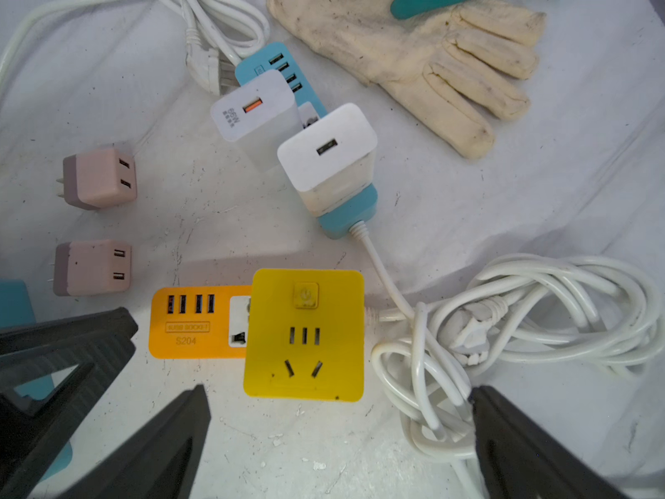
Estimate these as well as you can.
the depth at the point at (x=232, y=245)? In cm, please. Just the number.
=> 24.7
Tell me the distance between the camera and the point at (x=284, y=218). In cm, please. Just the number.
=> 24.7
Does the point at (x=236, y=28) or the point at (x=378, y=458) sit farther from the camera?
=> point at (x=236, y=28)
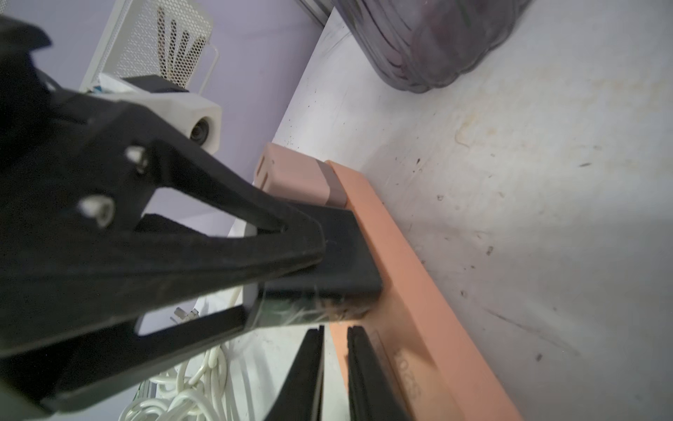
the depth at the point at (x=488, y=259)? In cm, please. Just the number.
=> 10.6
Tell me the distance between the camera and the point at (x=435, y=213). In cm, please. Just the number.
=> 13.2
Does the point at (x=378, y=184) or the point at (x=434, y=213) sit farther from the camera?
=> point at (x=378, y=184)
